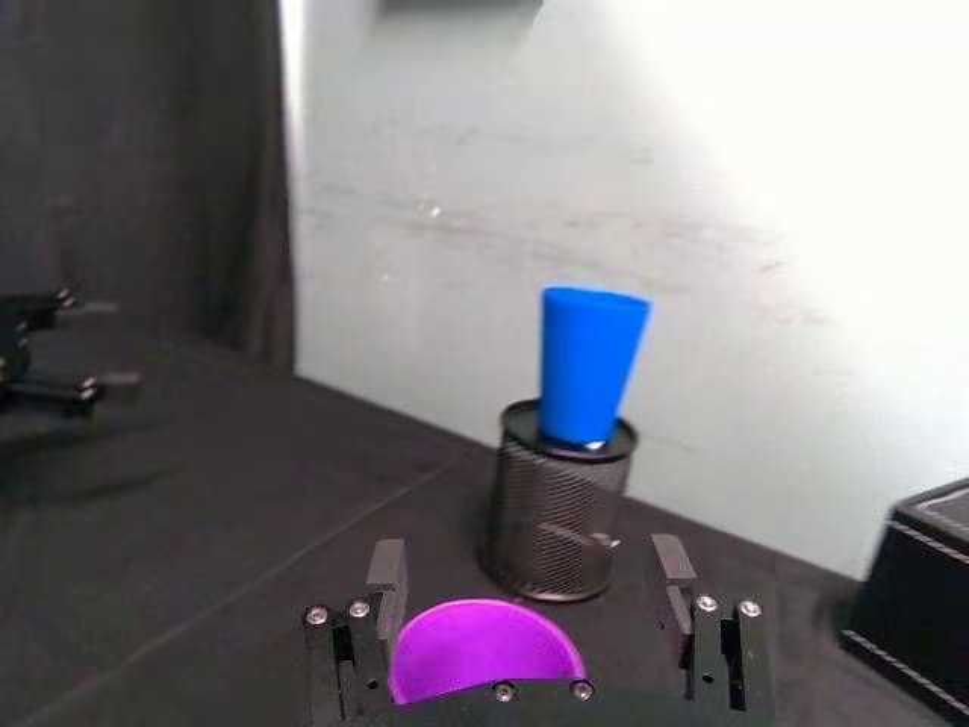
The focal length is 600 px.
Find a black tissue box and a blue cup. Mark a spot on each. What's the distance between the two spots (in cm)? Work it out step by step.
Black tissue box: at (906, 629), depth ≈ 31.7 cm
Blue cup: at (591, 326), depth ≈ 31.8 cm
Difference across the image ≈ 23.5 cm
Depth difference = 31.8 − 31.7 = 0.1 cm
Total distance = √(difference across the image² + depth difference²) = √(23.5² + 0.1²) = 23.5 cm
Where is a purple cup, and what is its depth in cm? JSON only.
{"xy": [462, 644], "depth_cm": 22.2}
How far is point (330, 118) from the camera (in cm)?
95.8
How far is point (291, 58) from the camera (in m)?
0.955
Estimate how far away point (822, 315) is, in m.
0.626
